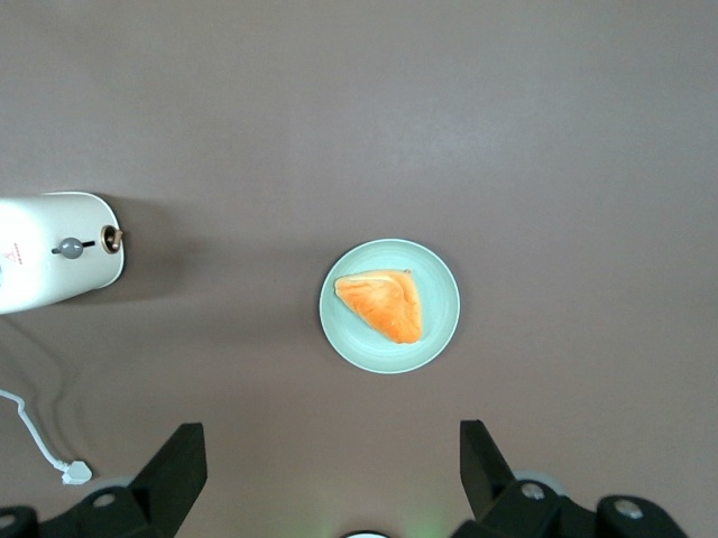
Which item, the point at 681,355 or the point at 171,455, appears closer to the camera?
the point at 171,455

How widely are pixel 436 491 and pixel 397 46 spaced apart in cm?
67.5

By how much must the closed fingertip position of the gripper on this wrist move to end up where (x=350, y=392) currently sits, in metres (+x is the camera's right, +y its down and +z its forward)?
(-0.011, 0.136, 0.510)

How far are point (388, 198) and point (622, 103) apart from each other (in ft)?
1.131

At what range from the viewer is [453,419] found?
26.53 inches

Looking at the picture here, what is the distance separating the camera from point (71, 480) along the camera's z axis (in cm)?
67.1

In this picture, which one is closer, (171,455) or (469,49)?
(171,455)

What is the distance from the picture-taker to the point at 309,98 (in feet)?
1.920

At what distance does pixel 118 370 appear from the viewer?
65.8 centimetres

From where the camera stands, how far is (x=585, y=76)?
0.580 meters

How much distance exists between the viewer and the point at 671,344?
2.140ft

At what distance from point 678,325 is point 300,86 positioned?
0.655 m

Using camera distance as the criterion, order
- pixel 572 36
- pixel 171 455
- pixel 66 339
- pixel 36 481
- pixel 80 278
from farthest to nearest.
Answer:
pixel 36 481 → pixel 66 339 → pixel 572 36 → pixel 80 278 → pixel 171 455

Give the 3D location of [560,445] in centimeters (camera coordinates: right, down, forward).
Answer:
(31.3, 28.0, 68.3)

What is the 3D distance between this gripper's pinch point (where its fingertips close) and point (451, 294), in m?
0.486

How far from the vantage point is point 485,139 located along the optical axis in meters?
0.595

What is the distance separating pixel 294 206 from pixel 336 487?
45.3 cm

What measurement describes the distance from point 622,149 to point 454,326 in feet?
1.118

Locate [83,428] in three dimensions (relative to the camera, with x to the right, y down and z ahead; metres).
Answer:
(-0.443, 0.251, 0.677)

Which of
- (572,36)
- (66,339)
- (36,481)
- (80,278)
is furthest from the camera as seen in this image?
(36,481)

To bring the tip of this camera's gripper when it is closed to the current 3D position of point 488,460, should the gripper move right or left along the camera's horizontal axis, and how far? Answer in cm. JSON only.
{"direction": "right", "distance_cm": 4.2}

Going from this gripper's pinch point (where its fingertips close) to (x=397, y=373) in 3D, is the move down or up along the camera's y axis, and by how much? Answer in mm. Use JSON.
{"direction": "down", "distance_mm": 105}

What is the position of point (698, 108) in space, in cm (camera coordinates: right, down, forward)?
(45.9, -22.3, 58.8)

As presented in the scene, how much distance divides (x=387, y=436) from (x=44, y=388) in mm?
539

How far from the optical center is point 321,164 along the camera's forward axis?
60.1 centimetres

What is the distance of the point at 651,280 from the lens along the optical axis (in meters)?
0.634
